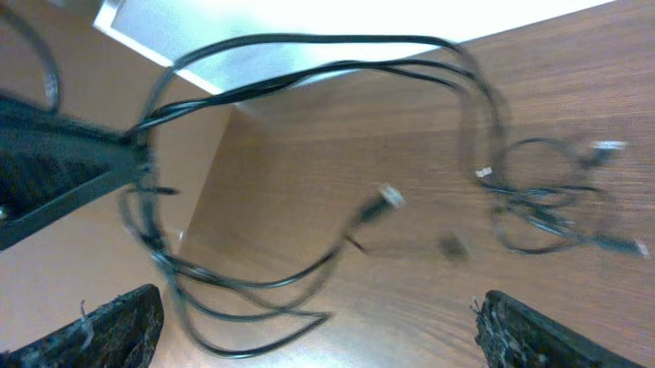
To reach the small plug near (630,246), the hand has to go right.
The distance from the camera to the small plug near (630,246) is 289 millimetres.
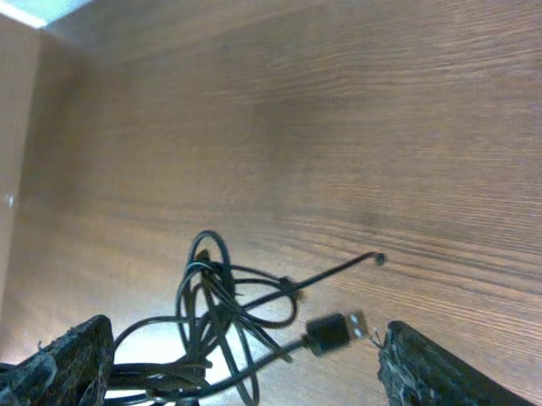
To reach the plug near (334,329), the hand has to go right.
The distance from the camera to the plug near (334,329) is 351 millimetres.
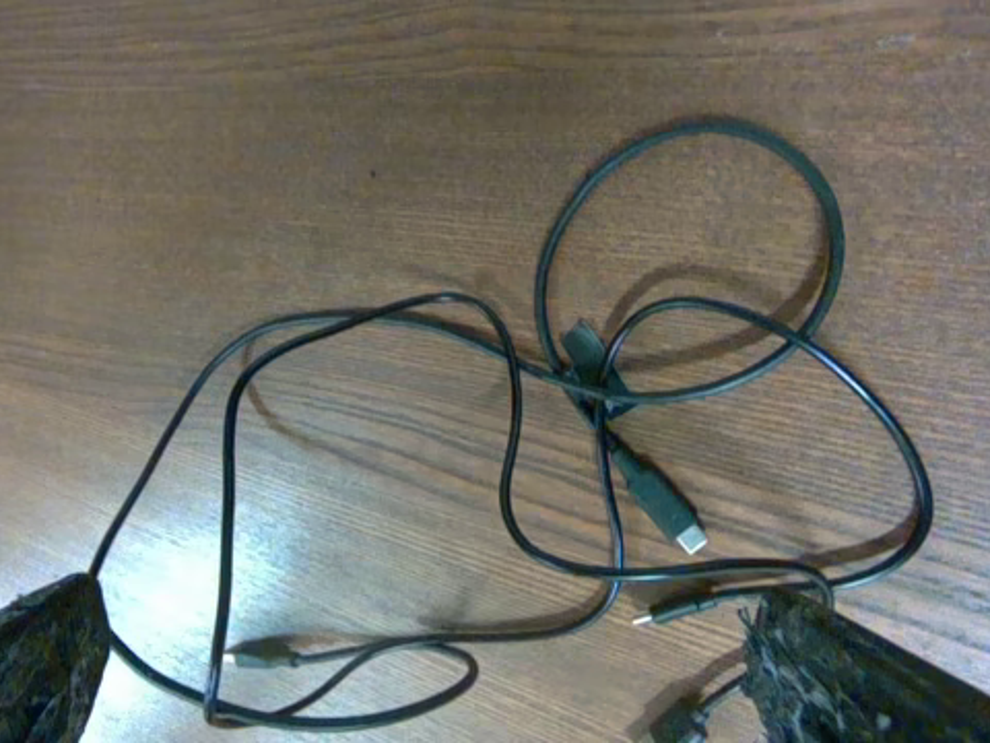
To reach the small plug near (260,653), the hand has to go left.
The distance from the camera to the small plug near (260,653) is 326 millimetres.
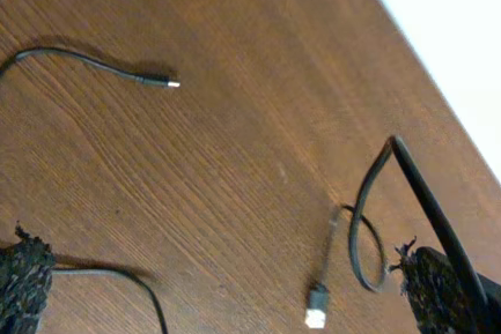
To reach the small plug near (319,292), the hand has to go right.
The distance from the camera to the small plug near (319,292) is 286 millimetres.
